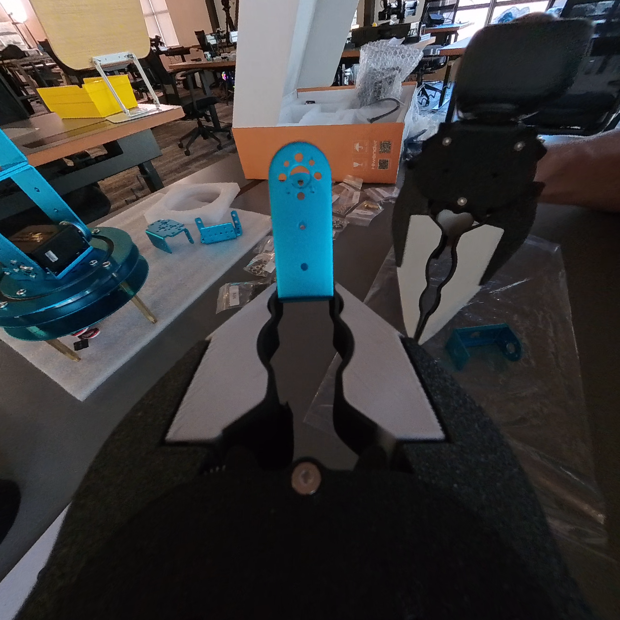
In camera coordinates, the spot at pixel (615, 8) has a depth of 125 cm.
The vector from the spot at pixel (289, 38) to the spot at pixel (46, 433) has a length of 51 cm.
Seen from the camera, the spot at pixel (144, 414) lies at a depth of 7 cm.
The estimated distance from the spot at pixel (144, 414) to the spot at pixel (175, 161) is 357 cm.
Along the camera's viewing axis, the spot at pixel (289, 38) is 34 cm out.
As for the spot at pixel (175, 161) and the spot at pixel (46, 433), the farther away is the spot at pixel (175, 161).
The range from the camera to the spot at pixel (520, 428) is 18 cm.
